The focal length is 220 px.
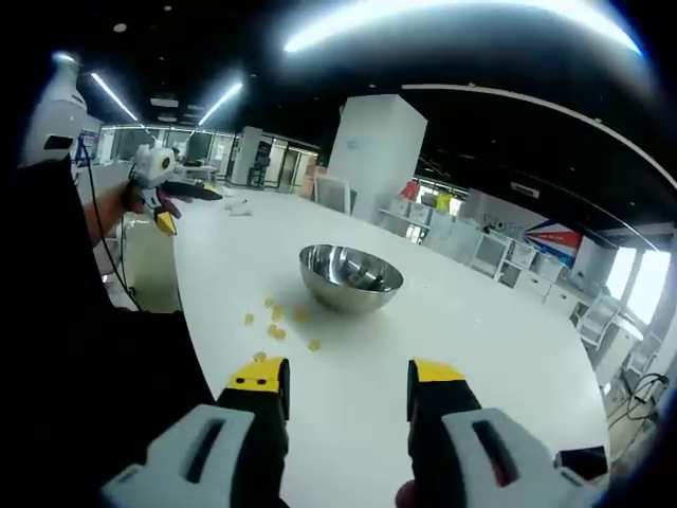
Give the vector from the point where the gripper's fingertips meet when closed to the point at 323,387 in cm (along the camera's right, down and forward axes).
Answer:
(-4.4, 10.7, 10.9)

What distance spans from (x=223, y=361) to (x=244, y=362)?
2.8 centimetres

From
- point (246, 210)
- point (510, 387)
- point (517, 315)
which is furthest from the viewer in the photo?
point (246, 210)

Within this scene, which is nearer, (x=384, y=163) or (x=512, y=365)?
(x=512, y=365)

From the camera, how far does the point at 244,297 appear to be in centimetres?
36.7

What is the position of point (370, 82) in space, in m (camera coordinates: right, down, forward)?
(0.326, -2.747, 2.748)

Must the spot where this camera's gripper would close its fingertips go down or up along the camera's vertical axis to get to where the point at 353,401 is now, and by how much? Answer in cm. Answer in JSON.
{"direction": "down", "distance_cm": 12.0}

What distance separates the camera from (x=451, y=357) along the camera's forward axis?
344 mm

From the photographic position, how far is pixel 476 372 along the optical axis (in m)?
0.310

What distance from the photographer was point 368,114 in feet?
9.996

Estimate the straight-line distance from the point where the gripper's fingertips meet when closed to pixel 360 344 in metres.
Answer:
0.227

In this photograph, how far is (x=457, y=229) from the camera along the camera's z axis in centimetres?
232.3

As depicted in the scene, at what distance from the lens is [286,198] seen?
1.718m

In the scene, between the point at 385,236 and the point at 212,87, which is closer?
the point at 385,236

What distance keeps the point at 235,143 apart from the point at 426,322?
6.817m

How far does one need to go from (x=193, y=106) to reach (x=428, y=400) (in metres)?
6.994

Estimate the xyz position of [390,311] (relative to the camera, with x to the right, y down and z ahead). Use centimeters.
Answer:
(8.7, 12.1, 46.3)

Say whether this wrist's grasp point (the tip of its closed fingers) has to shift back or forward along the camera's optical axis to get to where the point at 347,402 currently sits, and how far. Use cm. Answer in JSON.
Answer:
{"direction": "forward", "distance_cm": 9.5}

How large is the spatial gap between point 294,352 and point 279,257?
0.350 meters

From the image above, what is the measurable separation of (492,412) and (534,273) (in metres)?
2.545

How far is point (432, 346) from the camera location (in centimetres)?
36.9

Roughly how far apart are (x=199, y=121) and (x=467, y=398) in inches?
289.43

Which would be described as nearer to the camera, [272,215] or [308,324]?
[308,324]

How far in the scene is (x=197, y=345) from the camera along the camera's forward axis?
22.7cm

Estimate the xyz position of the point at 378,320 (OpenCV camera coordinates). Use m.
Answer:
(0.055, 0.127, 0.420)

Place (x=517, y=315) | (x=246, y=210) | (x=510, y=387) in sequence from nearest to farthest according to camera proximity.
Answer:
1. (x=510, y=387)
2. (x=517, y=315)
3. (x=246, y=210)

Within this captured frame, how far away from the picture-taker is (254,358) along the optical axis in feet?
0.816
